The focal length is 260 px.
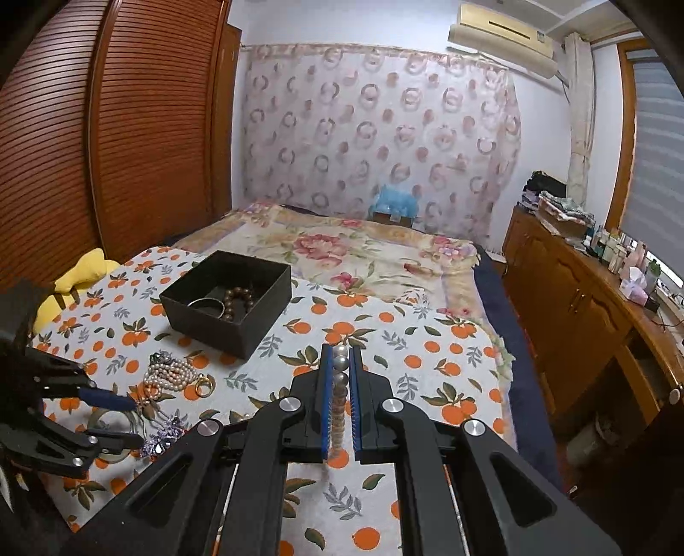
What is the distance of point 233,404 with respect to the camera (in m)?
0.229

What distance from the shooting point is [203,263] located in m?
0.339

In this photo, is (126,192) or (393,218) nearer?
(126,192)

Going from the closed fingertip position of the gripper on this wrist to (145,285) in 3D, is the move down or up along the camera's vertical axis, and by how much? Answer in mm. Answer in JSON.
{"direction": "up", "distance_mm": 42}

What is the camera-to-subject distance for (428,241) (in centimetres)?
135.8

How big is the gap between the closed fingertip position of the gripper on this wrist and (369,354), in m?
0.183

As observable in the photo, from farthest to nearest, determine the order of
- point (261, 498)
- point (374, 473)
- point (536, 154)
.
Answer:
point (536, 154) → point (374, 473) → point (261, 498)

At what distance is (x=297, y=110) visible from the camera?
1.788m

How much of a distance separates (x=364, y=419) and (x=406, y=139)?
2.122 metres

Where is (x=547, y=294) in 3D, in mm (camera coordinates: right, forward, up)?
(1198, 1183, -34)

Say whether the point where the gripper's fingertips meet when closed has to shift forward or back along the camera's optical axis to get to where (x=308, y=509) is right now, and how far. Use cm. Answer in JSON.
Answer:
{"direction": "forward", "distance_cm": 2.4}

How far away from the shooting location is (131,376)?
225mm

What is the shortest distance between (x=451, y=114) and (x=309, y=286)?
6.403ft

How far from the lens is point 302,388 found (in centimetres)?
9.2

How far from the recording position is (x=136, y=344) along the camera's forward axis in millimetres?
265

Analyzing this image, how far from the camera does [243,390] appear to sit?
0.244 meters

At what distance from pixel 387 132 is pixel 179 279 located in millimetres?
1976

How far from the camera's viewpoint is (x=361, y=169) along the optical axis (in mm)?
1963

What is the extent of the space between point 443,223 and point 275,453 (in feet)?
7.139

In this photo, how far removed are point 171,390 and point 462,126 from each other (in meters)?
2.193

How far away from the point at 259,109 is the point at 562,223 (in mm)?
2439

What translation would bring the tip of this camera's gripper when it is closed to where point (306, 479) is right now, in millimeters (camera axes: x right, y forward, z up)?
(-30, 47, -123)

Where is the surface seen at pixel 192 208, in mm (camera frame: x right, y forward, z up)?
(-783, 1189, 423)

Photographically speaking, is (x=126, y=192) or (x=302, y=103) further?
(x=302, y=103)

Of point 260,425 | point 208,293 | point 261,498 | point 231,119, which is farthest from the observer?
point 231,119

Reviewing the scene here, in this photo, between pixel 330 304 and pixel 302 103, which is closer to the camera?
pixel 330 304

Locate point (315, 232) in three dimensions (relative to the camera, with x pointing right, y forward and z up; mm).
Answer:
(-131, 1350, 295)
